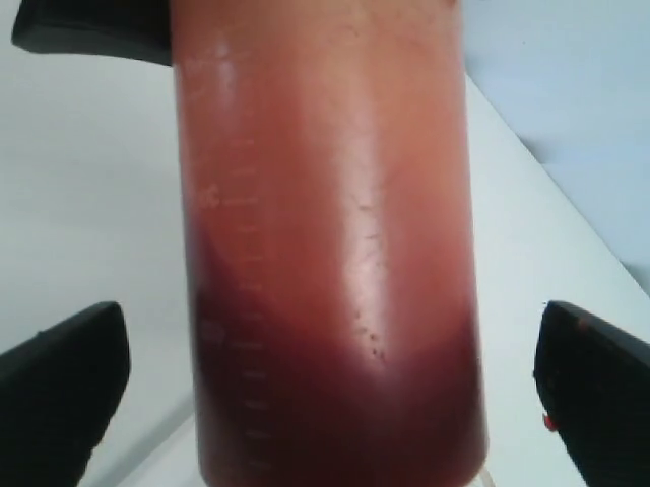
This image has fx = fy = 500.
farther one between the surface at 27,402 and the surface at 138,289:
the surface at 138,289
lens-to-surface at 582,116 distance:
52.7 centimetres
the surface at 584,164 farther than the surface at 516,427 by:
21.3 centimetres
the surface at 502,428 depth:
31.0 centimetres
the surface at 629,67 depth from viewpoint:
47.3 centimetres
